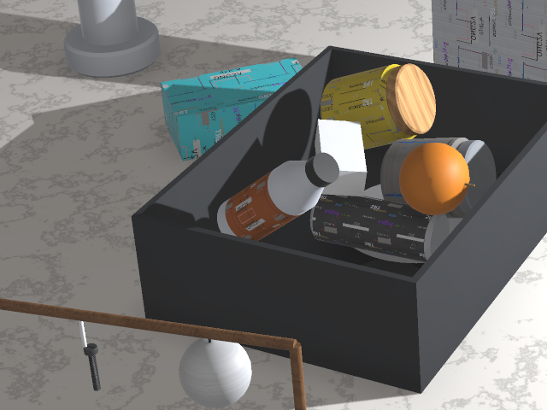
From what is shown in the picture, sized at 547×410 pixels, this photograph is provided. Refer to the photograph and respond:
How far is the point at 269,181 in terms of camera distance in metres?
1.62

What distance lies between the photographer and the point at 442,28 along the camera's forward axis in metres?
2.01

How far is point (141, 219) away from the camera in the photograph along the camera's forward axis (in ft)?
5.35

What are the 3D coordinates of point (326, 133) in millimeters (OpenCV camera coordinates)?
(54, -73, 1764)

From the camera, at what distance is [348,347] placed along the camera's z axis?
1576mm

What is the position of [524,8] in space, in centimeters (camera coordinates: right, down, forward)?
(28.0, -21.9, 192.0)

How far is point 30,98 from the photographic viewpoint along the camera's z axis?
2144 mm

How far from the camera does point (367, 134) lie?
5.911 ft

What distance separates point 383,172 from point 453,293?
8.77 inches

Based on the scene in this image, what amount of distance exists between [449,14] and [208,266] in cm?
53.8

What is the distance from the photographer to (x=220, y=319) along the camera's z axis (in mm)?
1643

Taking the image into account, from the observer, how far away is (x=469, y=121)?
1873mm

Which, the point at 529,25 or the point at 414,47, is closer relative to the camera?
the point at 529,25

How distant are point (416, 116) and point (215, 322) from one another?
1.056 ft

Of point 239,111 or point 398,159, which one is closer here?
point 398,159

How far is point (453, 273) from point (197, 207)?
0.29 m

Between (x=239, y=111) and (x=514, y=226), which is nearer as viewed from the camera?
(x=514, y=226)

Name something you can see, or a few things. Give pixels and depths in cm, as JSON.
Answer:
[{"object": "can", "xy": [378, 225], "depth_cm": 169.8}, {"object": "bolt", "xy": [91, 353], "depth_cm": 136.5}]
